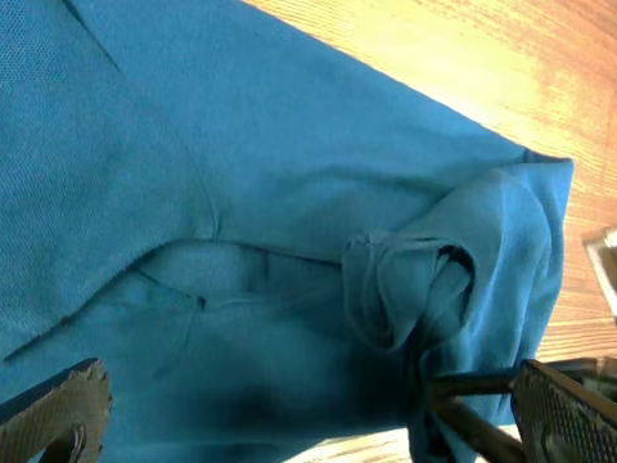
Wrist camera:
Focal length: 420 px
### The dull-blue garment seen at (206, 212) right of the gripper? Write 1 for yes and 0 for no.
0

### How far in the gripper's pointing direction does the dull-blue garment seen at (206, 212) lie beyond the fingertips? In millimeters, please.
101

